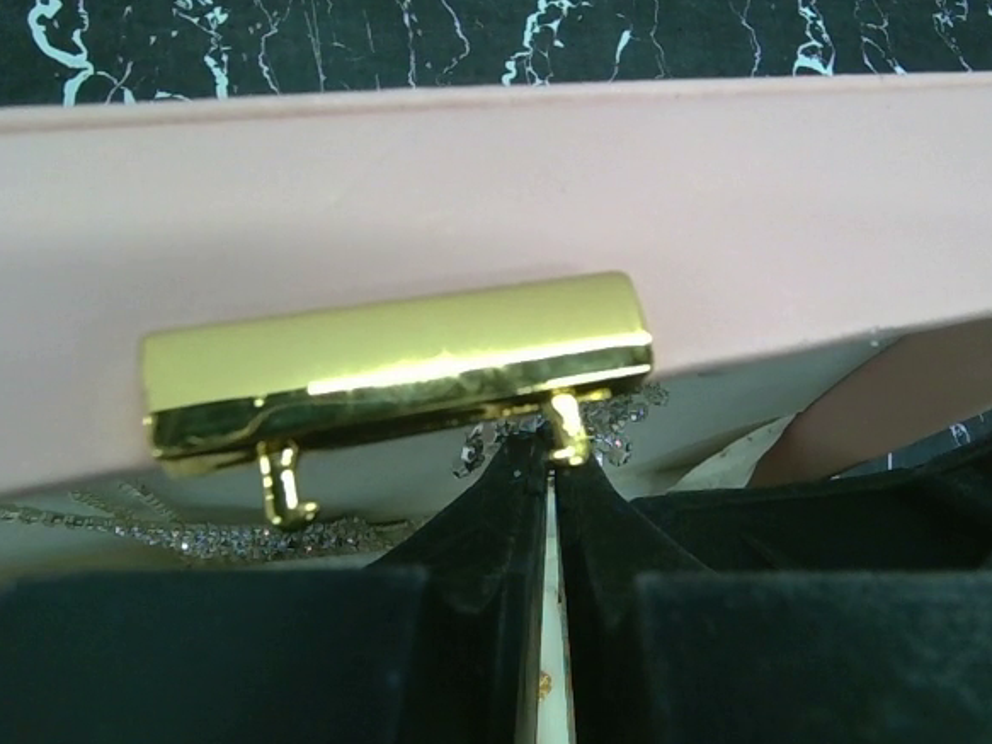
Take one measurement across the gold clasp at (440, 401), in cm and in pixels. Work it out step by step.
Real span: about 5.9 cm
Endpoints: (149, 440), (649, 374)
Span in the image = sqrt((649 - 149)^2 + (440 - 374)^2) = 504 px
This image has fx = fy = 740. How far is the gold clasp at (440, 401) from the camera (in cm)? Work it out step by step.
Depth = focal length * real span / span in the image = 740 * 5.9 / 504 = 8.7 cm
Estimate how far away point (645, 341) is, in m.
0.096
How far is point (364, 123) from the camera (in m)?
0.103
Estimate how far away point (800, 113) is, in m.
0.124
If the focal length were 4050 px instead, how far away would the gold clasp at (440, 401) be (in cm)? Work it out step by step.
Depth = focal length * real span / span in the image = 4050 * 5.9 / 504 = 47.4 cm
